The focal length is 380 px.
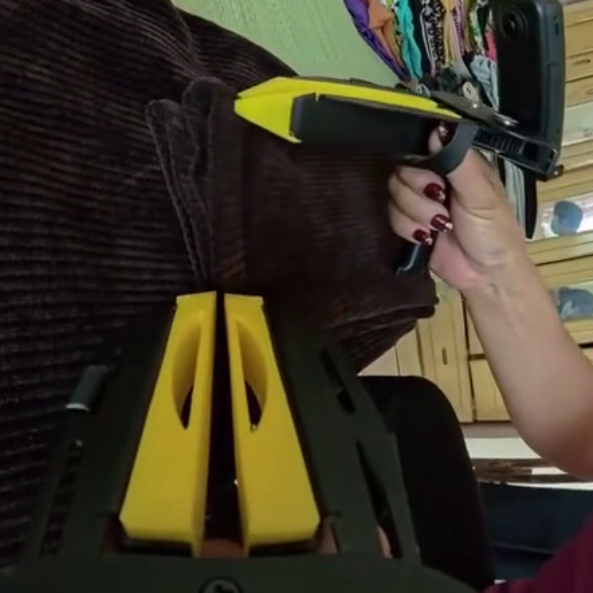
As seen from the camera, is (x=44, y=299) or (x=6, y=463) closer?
(x=6, y=463)

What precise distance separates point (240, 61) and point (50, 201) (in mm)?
226

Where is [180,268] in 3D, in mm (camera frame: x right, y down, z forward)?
(-72, -18, 227)

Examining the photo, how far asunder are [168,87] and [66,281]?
0.161 meters

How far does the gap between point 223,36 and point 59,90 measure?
0.573 ft

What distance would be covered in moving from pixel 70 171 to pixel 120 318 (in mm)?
85

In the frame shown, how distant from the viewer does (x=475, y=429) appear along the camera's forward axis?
2242mm

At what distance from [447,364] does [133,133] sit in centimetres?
238.8

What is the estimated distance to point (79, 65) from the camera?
7.06 inches

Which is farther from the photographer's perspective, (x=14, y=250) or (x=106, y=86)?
(x=106, y=86)

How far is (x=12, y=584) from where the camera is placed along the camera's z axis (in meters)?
0.037

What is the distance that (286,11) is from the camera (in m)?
0.513

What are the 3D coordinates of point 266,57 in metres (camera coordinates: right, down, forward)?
(-0.020, -0.228, 0.321)

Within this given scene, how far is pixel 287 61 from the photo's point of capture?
472 millimetres

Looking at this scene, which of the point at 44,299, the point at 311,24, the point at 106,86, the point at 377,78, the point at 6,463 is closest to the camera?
the point at 6,463

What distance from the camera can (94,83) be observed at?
19.1 centimetres

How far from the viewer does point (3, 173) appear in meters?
0.134

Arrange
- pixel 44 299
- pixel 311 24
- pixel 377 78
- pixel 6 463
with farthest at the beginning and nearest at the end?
pixel 377 78 > pixel 311 24 > pixel 44 299 > pixel 6 463

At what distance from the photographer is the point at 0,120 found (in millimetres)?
134

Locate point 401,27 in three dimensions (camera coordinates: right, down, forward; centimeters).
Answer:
(30.0, -68.5, 83.1)

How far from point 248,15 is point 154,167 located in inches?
13.44

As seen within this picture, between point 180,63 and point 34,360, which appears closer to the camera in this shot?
point 34,360

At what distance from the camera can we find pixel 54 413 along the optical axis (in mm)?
142
